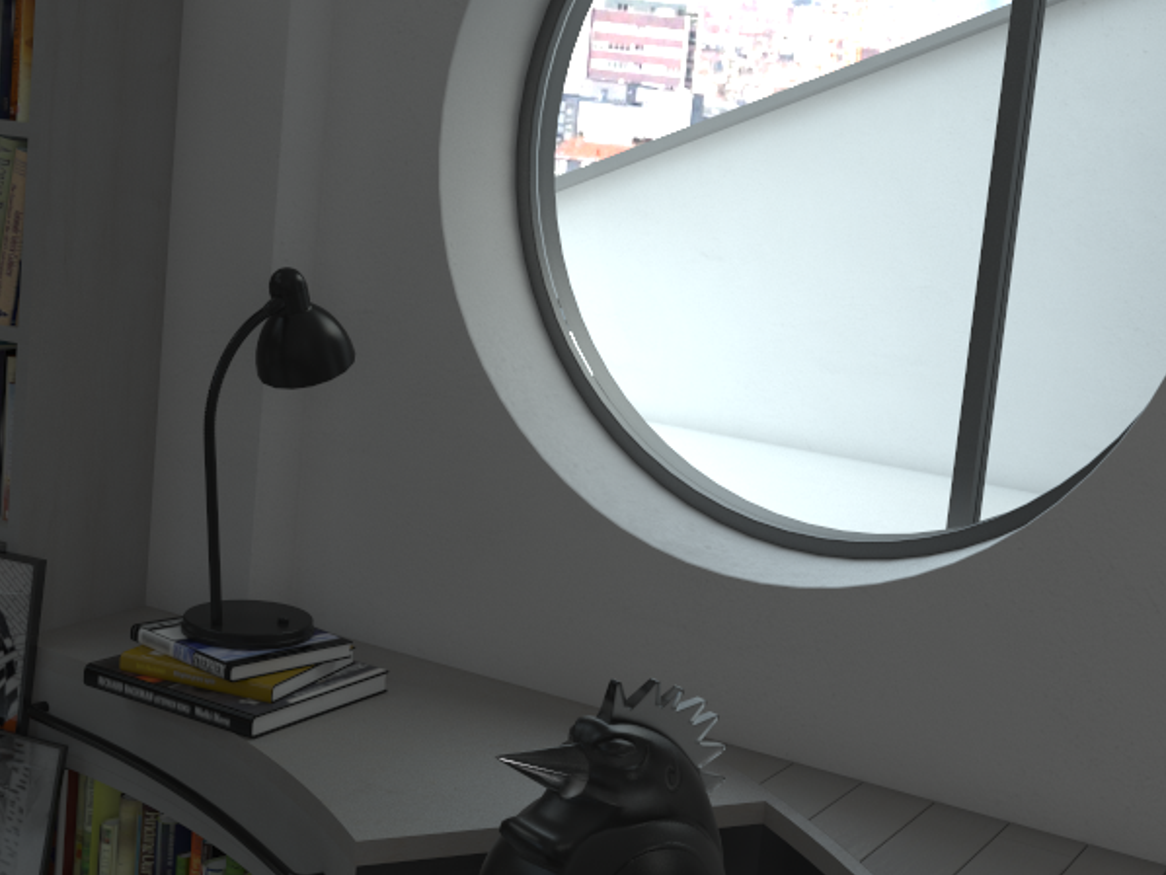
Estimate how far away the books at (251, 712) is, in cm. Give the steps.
Edge pixels: (83, 680), (387, 687)
Real size ≈ 54.7 cm
Size in the image = √((387 − 83)² + (687 − 680)²) = 304 px
Focal length ≈ 1730 px
Depth = focal length × real size ÷ size in the image = 1730 × 54.7 ÷ 304 = 311.3 cm
